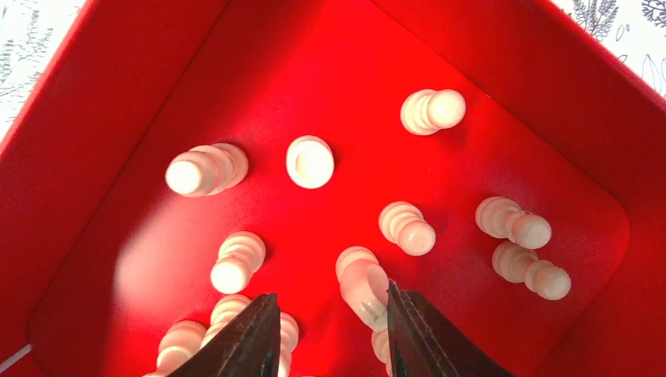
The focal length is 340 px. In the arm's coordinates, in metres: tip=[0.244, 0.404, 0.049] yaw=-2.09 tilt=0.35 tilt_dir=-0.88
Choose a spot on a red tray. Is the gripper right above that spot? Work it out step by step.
Red tray: pixel (250, 74)
Spot straight below the gripper: (337, 295)
Error right in the image ≈ -0.027 m
Error up in the image ≈ 0.072 m
Image right, in the arm's axes = (cos(yaw), sin(yaw)) = (cos(-2.09), sin(-2.09)) = (-0.496, -0.868)
Image up, in the arm's axes = (-sin(yaw), cos(yaw)) = (0.868, -0.496)
Move = error right * image right + error up * image up = -0.027 * (-0.496, -0.868) + 0.072 * (0.868, -0.496) = (0.076, -0.012) m
Goal = tip + move = (0.244, 0.404) + (0.076, -0.012) = (0.320, 0.392) m
Length of the move = sqrt(0.076^2 + (-0.012)^2) = 0.077 m
Lined up (within 0.02 m)? 0.077 >= 0.02, so no
